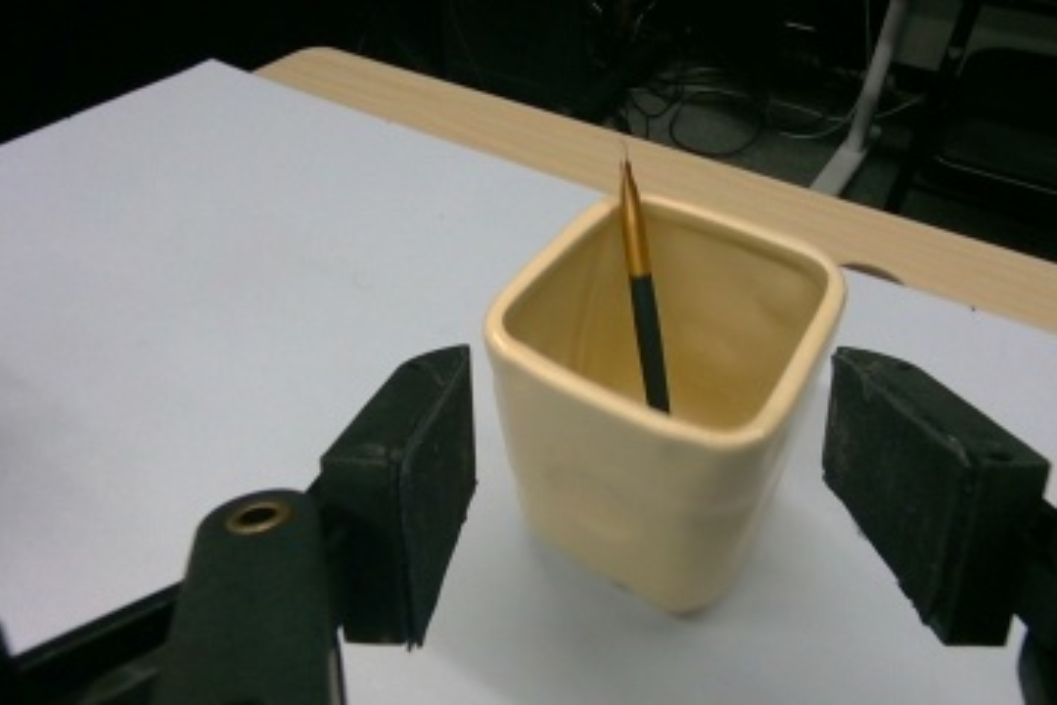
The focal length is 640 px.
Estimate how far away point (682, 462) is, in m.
0.147
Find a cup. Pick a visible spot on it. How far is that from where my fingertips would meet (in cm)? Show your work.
Where the fingertips would meet: pixel (647, 388), depth ~ 11.2 cm
Cup: pixel (644, 480), depth ~ 16.0 cm
Ahead = object depth - fingertip depth = 16.0 - 11.2 = 4.8 cm
Right of the fingertips ~ 0.3 cm
Down from the fingertips ~ 2.6 cm
Distance = sqrt(ahead**2 + right**2 + down**2) = sqrt(4.8**2 + 0.3**2 + 2.6**2) = 5.5 cm
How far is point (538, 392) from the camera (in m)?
0.159
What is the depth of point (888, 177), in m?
1.580
